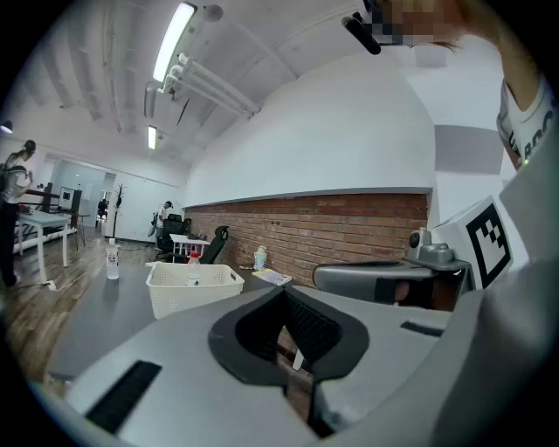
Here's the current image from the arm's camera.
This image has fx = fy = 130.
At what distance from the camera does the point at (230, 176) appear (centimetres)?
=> The point at (230, 176) sits about 173.4 cm away.
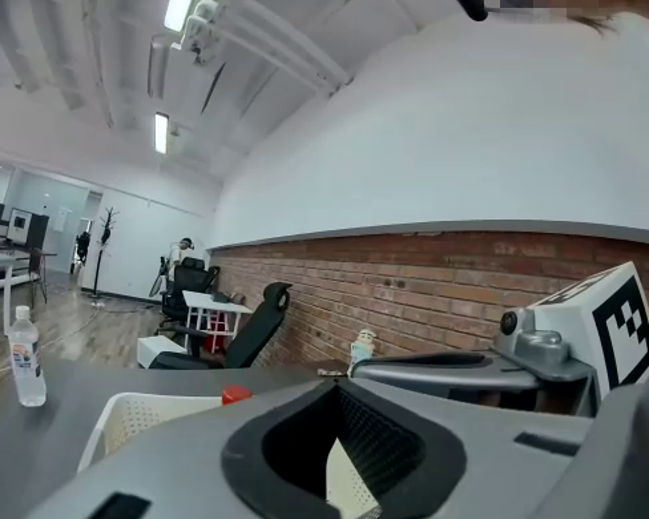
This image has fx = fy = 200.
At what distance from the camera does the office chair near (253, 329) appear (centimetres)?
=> The office chair near (253, 329) sits about 118.0 cm away.
